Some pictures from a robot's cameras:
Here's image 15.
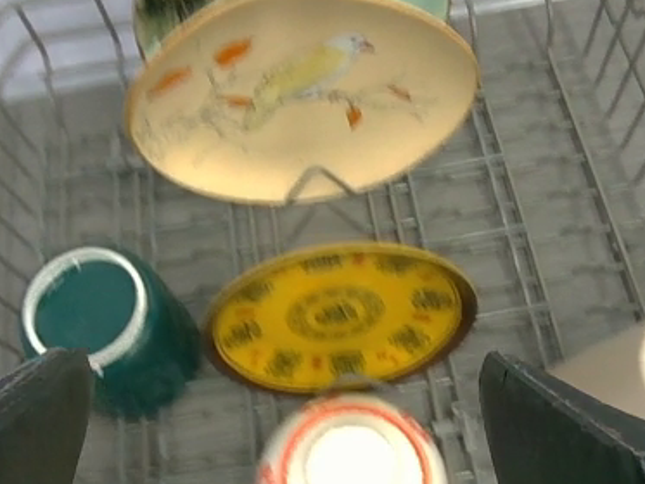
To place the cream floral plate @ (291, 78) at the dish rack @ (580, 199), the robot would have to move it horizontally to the right in the image.
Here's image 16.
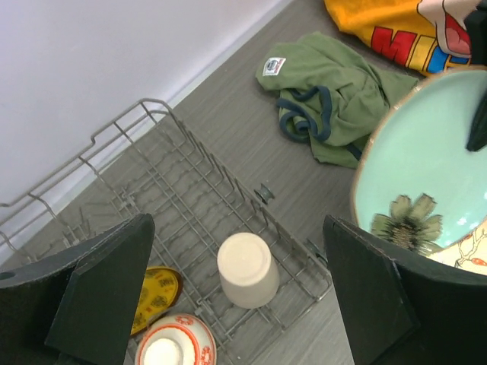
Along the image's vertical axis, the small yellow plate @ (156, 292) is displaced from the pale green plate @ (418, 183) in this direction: down.
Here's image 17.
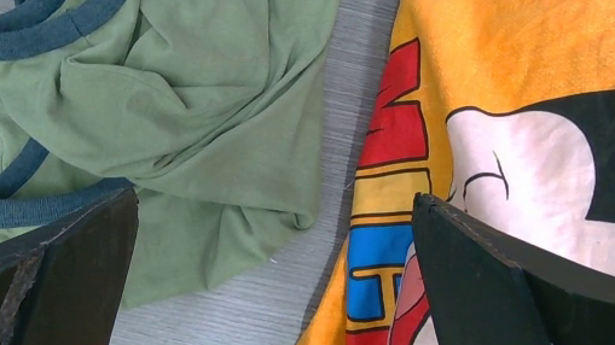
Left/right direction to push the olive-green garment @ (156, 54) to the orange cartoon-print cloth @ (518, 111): right.
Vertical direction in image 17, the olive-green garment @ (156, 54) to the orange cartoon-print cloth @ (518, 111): down.
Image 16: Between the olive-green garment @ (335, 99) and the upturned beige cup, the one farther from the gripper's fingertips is the olive-green garment.
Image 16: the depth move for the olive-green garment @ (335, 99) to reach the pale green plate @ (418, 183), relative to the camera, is closer
